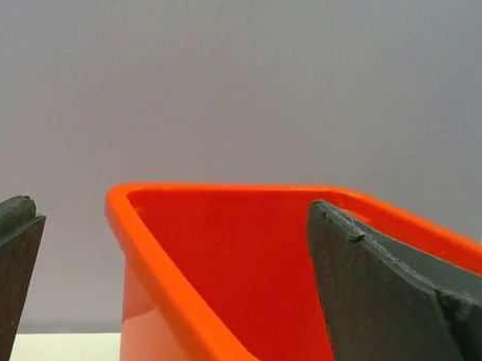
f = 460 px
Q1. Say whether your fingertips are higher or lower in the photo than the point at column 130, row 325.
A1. higher

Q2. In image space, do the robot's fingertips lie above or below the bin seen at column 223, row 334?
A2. above

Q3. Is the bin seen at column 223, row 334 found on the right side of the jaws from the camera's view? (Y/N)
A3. Y

